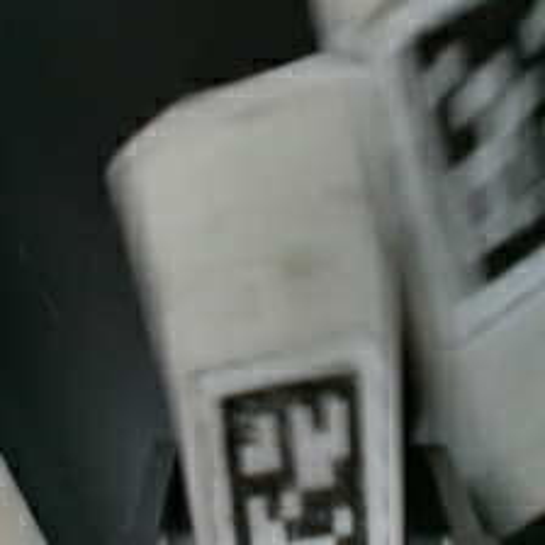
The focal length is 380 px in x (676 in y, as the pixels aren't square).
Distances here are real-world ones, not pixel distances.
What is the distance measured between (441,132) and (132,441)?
7.8 cm

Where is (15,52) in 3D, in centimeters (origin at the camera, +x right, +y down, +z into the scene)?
(-5.2, -2.4, 7.6)

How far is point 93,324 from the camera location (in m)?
0.087

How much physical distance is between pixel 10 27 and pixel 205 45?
1.52 inches

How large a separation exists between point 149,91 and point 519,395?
86 mm

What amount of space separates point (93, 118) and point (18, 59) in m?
0.016

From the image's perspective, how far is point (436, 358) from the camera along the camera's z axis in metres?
0.072

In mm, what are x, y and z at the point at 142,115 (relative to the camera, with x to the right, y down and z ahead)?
(-27, -17, 78)

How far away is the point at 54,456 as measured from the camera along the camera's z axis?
0.308 feet

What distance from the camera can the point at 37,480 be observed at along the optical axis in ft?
0.313

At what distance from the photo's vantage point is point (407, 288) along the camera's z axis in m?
0.070

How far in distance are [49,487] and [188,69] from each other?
0.069 m

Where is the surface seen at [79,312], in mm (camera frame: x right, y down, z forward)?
(-44, 6, 86)

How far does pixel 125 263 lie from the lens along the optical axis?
0.274 ft

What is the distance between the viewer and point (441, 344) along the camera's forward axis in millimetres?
72

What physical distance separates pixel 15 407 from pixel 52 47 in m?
0.049

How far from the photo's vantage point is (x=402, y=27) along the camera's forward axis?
72 mm

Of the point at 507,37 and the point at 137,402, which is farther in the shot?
the point at 137,402

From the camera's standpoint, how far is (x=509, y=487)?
89mm
